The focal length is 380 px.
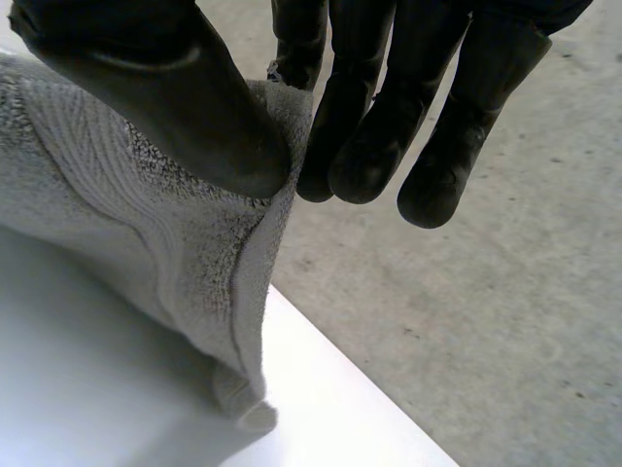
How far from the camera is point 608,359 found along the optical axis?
1.759 feet

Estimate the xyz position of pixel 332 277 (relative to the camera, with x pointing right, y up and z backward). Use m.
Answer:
(0.044, -0.082, -0.666)

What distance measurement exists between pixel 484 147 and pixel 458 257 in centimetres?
17.2

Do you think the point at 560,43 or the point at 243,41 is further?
the point at 243,41

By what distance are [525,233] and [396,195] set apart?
0.650 ft

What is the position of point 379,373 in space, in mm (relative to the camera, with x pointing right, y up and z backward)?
(122, -242, -647)

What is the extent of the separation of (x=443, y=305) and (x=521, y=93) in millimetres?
339

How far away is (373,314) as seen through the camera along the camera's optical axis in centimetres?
64.6

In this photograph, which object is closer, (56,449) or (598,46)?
(56,449)

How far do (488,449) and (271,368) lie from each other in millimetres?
370

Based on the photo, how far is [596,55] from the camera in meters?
0.53

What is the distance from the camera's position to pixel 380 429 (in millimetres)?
568

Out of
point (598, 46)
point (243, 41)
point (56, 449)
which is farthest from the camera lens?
point (243, 41)

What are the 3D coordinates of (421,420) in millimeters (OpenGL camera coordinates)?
(187, -314, -626)

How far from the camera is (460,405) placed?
606mm

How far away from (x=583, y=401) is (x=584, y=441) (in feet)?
0.19

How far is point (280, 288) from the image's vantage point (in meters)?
0.70

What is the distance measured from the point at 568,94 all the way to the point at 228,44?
569 mm

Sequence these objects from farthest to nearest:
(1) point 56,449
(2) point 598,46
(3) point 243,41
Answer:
(3) point 243,41
(2) point 598,46
(1) point 56,449

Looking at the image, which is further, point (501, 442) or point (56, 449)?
point (501, 442)

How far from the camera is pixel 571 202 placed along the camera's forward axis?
54.2 cm

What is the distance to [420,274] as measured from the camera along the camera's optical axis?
24.30 inches

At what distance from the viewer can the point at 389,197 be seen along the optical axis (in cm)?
62.7
